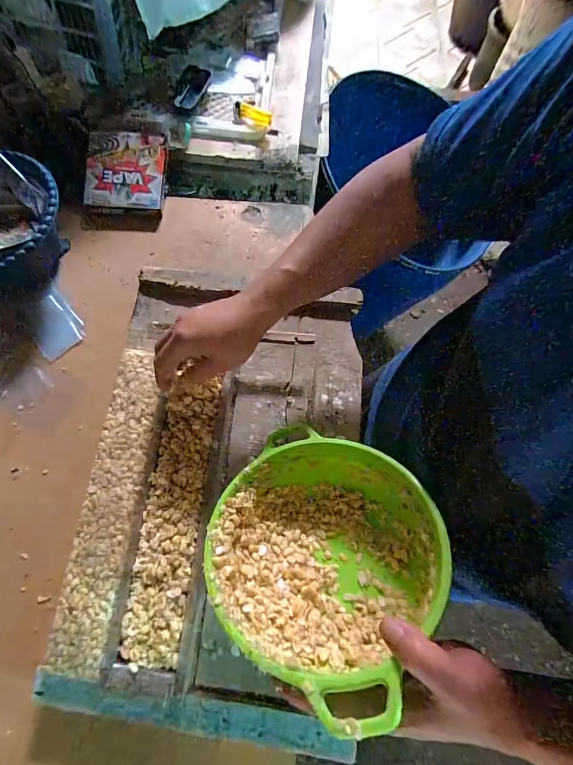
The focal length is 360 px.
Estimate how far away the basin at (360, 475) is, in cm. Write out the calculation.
Opposite edges: (374, 449), (279, 691)
Actual size ~ 26.3 cm
Apparent size = sqrt((374 - 279)**2 + (691 - 449)**2) = 260 px
Distance = focal length * actual size / apparent size = 360 * 26.3 / 260 = 36.4 cm
